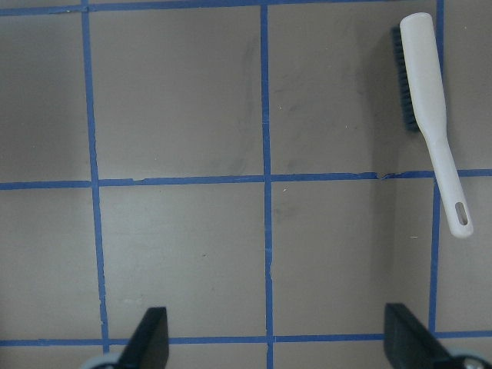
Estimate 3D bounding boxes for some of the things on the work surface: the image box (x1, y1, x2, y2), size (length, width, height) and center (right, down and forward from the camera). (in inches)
1. white brush: [400, 13, 474, 238]; [10.7, 1.6, 3.5]; [9.1, -3.0, 17.6] in

